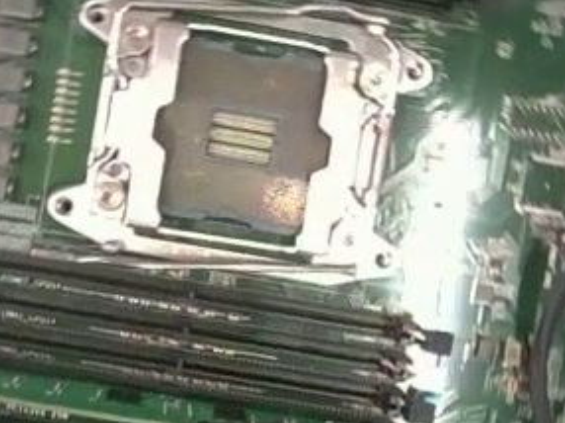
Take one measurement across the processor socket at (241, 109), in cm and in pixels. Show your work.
Physical span ≈ 7.6 cm
Opposite edges: (226, 267), (252, 7)
Span in pixels = √((252 - 226)² + (267 - 7)²) = 261 px
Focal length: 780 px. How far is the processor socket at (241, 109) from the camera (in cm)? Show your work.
Depth = focal length × physical span / span in pixels = 780 × 7.6 / 261 = 22.7 cm
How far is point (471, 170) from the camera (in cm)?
23.1
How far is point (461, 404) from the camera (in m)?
0.23
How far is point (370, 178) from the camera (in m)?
0.23
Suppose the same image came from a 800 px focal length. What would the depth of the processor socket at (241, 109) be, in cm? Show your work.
Depth = focal length × physical span / span in pixels = 800 × 7.6 / 261 = 23.3 cm
